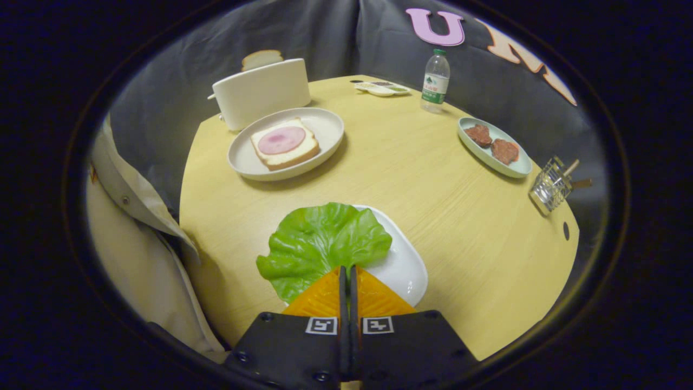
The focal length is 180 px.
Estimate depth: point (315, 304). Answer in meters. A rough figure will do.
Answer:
0.09 m
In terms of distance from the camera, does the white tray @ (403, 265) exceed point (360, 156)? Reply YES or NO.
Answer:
NO
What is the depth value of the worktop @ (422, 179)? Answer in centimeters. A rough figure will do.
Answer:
24 cm
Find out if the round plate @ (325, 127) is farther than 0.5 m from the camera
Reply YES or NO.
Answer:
NO
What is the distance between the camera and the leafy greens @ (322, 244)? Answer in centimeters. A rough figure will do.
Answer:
16 cm
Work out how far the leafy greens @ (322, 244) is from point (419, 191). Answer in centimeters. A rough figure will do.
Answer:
15 cm
